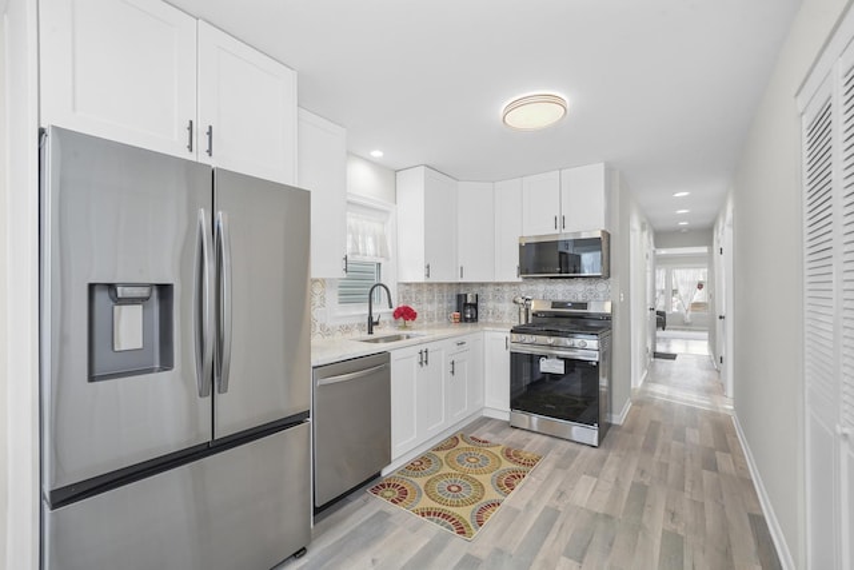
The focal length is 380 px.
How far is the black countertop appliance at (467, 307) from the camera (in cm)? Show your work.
Opposite edges: (467, 292), (467, 323)
Real size ≈ 34.0 cm
Size in the image = 323 - 292 = 31 px
Distance from the camera = focal length * real size / size in the image = 380 * 34.0 / 31 = 416.8 cm
